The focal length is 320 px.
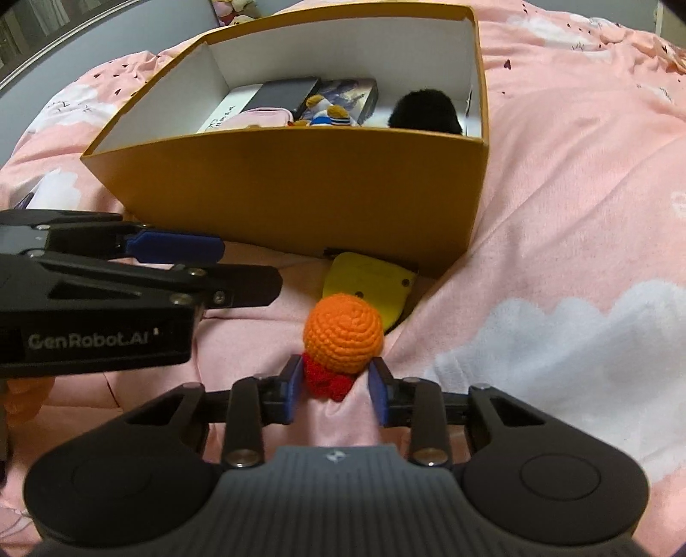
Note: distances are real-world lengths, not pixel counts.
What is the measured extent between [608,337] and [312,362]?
126 mm

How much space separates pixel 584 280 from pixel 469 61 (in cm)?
24.7

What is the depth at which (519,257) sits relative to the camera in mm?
128

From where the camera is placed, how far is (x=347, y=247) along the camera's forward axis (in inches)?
8.11

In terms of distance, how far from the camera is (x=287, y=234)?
214mm

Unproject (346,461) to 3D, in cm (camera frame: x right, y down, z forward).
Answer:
(0.2, 3.2, 5.3)

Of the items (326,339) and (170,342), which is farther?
(326,339)

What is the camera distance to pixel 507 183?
168mm

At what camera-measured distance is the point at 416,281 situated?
198mm

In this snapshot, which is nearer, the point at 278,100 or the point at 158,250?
the point at 158,250

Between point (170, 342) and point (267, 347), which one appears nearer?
point (170, 342)

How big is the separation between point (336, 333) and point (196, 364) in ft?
0.394

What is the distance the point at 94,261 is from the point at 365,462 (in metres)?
0.099

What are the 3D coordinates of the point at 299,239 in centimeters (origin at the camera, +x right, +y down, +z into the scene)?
(-2.6, -3.4, 21.5)

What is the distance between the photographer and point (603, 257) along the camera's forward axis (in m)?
0.094

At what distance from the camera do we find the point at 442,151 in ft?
0.371

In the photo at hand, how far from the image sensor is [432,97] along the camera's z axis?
0.134 metres

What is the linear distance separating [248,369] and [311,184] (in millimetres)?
115

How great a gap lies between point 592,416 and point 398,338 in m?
0.109

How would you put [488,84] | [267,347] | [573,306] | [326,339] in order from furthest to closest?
[488,84] > [267,347] > [326,339] > [573,306]

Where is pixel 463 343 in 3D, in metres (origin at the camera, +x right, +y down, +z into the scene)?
(0.061, 0.026, 0.146)

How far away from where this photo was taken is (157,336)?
0.076 m

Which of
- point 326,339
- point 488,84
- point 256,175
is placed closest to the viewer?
point 326,339
